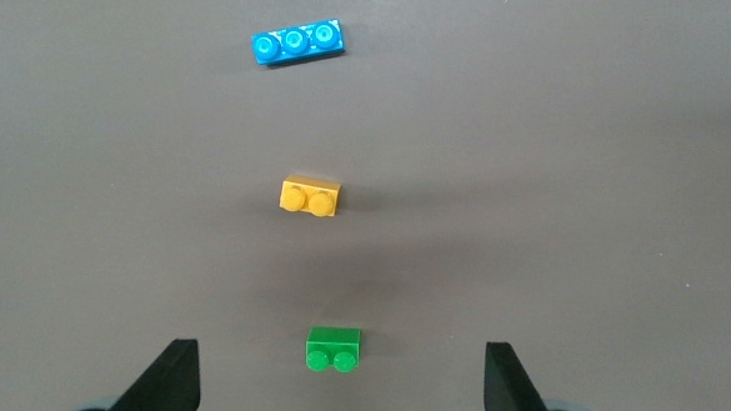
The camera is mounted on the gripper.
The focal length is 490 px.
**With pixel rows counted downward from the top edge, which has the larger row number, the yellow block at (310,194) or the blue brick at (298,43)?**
the yellow block

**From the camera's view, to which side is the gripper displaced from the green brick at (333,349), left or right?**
right

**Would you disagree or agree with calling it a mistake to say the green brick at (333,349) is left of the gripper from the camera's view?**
disagree

